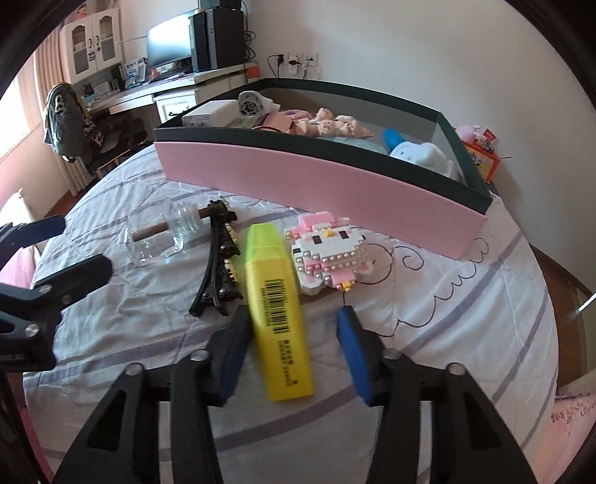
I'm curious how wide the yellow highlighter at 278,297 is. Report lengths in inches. I'd estimate 1.0 in.
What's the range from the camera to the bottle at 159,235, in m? About 0.145 m from the camera.
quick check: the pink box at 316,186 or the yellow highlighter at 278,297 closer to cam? The yellow highlighter is nearer the lens.
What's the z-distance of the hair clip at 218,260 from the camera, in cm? It's about 13.1 cm away.
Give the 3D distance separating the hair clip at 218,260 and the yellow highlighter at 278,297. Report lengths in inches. Best guess: 1.8 in.
